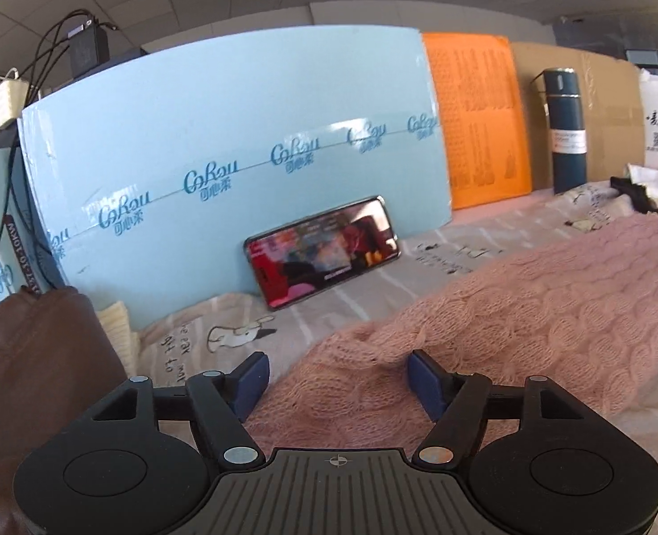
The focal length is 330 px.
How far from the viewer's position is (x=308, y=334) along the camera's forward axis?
24.7cm

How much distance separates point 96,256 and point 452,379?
29.7 cm

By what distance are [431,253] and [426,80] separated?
0.223m

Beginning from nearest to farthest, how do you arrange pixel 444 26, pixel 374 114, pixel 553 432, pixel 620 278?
pixel 553 432, pixel 620 278, pixel 374 114, pixel 444 26

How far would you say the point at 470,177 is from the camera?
476 mm

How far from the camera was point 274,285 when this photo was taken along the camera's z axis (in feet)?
1.034

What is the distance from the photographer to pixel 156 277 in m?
0.282

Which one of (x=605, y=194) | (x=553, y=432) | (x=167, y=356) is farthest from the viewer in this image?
(x=605, y=194)

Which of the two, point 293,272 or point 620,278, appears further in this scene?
point 293,272

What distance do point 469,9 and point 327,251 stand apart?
5372 millimetres

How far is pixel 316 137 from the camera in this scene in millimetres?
321

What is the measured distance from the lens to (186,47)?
0.239 meters

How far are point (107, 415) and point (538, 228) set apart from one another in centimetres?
42.4

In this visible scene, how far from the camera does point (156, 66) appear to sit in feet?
0.762

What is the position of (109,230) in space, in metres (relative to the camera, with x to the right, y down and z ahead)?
(-0.197, -0.034, 0.252)

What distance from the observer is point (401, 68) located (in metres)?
0.343

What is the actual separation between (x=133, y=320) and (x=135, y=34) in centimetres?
386.2

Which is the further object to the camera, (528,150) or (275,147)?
(528,150)

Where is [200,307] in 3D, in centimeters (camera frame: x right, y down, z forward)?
(-12.1, 3.7, 29.7)

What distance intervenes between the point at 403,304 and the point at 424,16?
15.968 ft

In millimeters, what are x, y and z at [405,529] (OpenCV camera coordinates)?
(12, 41, 39)

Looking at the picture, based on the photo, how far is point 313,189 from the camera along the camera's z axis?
1.089 feet

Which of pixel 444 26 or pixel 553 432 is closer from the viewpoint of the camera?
pixel 553 432
